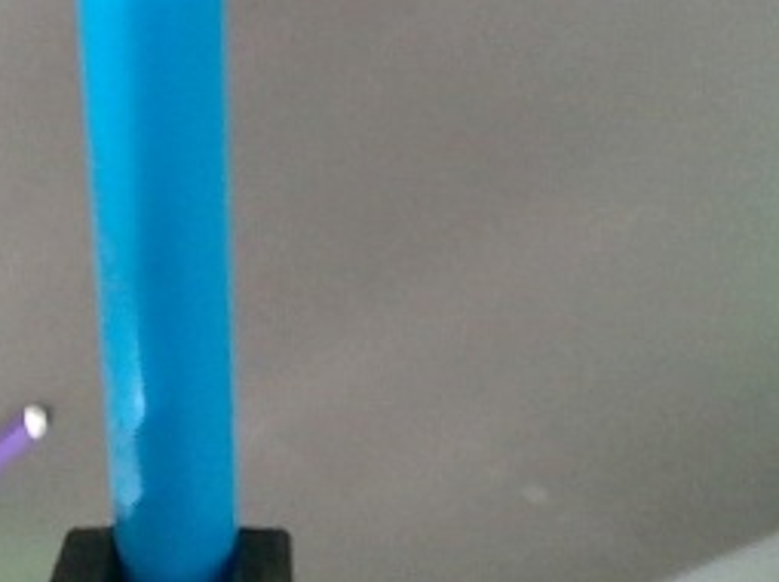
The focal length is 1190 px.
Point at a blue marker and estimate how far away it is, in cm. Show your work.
Pixel: (148, 160)
Endpoints: (85, 154), (226, 151)
Apparent size = sqrt((226 - 85)^2 + (154 - 151)^2) = 141 px
Physical size ≈ 1.5 cm
Depth = focal length * physical size / apparent size = 1190 * 1.5 / 141 = 12.7 cm
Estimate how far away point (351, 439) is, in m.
0.760
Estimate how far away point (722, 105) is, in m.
0.581
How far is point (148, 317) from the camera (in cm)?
12.9
